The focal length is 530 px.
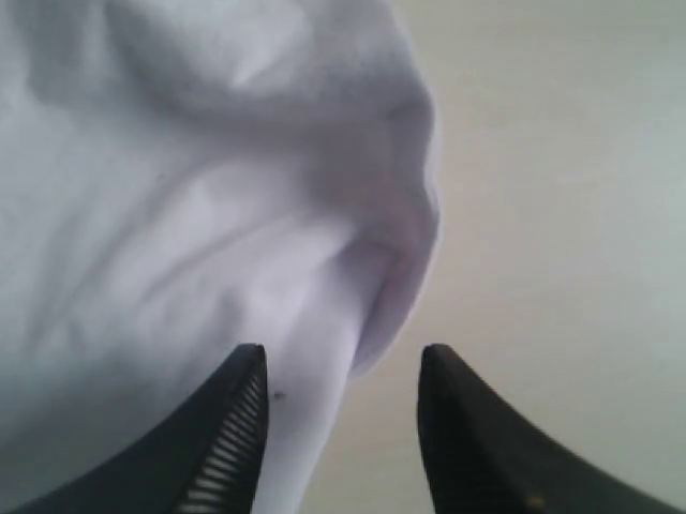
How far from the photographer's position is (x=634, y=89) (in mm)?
187

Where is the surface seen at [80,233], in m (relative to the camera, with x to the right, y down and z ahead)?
(-0.082, -0.001, 0.168)

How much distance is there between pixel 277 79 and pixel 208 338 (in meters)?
0.088

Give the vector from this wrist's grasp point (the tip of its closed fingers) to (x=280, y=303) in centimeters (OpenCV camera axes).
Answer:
(-1.9, -1.0, 5.1)

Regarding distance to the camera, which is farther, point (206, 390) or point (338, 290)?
point (338, 290)

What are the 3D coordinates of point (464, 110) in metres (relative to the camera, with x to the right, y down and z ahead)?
(0.042, -0.043, 0.181)

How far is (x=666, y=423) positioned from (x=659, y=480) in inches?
0.76

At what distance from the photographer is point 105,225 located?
169 mm

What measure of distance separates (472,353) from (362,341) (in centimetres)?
3.7

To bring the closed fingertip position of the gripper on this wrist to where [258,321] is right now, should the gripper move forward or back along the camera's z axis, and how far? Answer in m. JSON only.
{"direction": "forward", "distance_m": 0.048}

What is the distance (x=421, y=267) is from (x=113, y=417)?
0.107 metres

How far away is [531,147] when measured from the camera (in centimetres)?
18.3

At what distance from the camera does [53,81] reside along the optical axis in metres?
0.169

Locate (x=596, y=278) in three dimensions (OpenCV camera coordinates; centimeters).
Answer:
(8.7, 1.5, 18.3)

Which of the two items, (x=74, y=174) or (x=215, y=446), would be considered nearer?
(x=215, y=446)

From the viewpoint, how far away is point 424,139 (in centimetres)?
18.0

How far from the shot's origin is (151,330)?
0.167 metres

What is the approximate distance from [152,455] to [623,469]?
0.169 meters

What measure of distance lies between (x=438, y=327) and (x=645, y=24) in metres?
0.130

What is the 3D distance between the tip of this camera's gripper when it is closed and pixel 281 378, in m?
0.053

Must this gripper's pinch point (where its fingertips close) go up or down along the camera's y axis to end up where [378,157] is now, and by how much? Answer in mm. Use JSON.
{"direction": "up", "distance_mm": 58}

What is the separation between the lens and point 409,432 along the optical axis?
6.80 inches

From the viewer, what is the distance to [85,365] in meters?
0.164

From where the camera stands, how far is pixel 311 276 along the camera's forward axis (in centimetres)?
17.3

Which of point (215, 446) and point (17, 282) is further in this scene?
point (17, 282)
